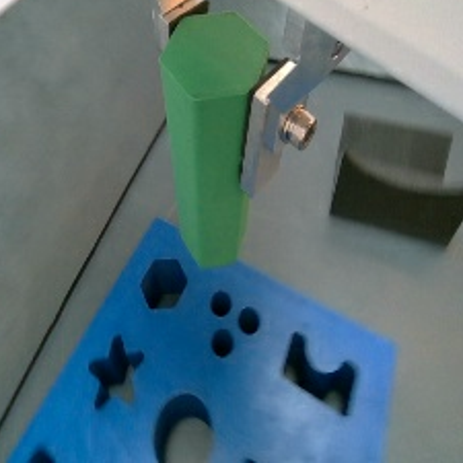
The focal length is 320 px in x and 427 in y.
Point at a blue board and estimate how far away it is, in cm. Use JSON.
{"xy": [276, 373], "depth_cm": 24.5}
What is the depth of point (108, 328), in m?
0.278
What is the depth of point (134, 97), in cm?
45.9
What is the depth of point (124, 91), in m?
0.449
